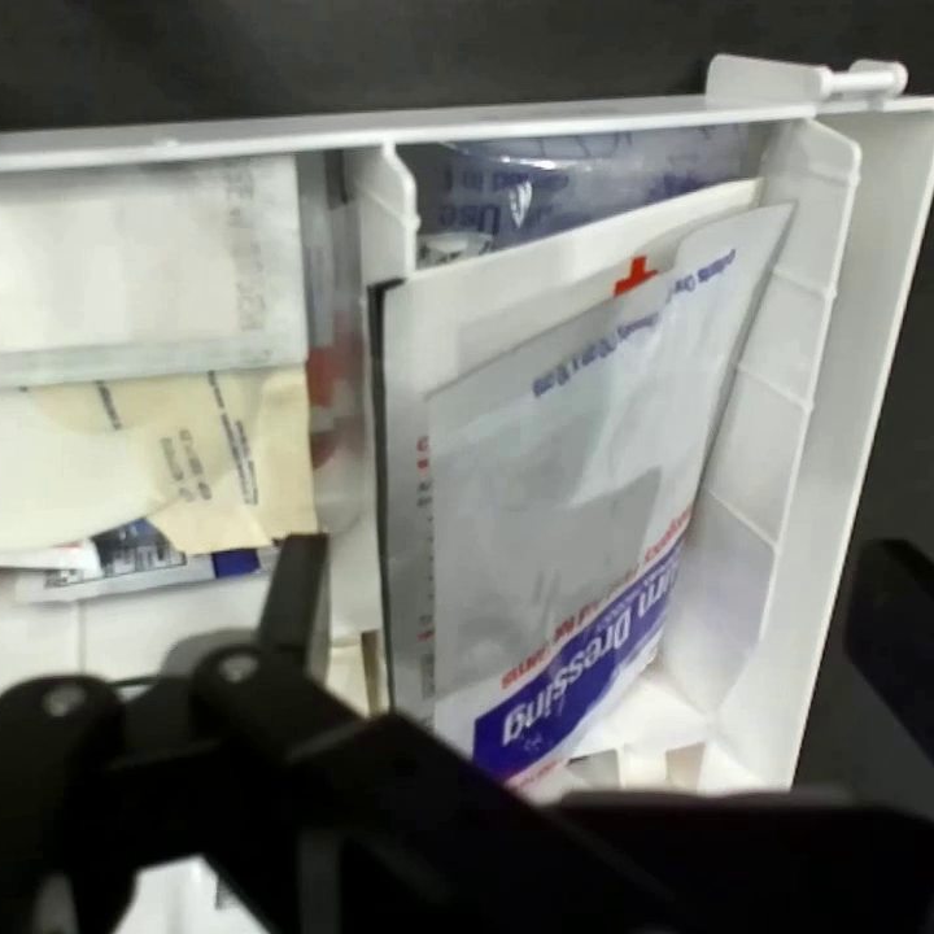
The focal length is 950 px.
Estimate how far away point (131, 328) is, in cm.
17.3
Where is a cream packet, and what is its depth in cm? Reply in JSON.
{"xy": [248, 455], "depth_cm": 19.4}
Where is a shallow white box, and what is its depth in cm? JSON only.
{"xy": [858, 326], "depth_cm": 22.7}
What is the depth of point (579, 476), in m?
0.20
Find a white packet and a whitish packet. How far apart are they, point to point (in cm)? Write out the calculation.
White packet: at (546, 559), depth ~ 20.6 cm
Whitish packet: at (53, 278), depth ~ 16.7 cm
Offset in the image plane ~ 10.6 cm
Depth offset = 20.6 - 16.7 = 3.9 cm
Distance = sqrt(offset in the image plane**2 + depth offset**2) = sqrt(10.6**2 + 3.9**2) = 11.3 cm
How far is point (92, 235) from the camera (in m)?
0.17
